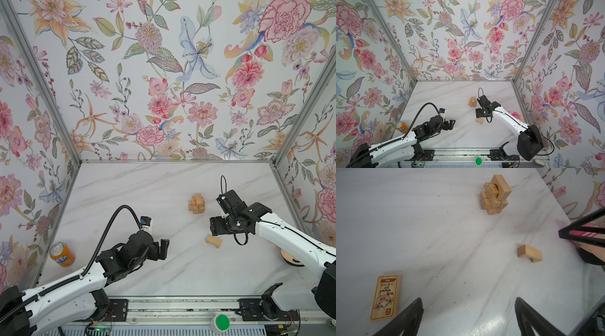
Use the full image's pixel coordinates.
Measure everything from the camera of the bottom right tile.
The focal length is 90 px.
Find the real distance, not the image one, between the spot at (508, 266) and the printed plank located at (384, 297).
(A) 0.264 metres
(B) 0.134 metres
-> A
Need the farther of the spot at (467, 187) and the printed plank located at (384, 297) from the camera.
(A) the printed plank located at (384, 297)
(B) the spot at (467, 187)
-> B
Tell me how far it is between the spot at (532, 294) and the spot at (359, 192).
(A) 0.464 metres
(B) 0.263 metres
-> A
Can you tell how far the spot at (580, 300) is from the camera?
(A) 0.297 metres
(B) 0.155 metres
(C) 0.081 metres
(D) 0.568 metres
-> A
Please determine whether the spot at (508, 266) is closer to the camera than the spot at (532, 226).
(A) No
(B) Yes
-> B
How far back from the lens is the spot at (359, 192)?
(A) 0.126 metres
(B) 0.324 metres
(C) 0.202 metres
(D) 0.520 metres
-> C
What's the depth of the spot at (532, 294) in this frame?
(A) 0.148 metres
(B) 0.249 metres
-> B
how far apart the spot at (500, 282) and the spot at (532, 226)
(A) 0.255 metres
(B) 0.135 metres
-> A
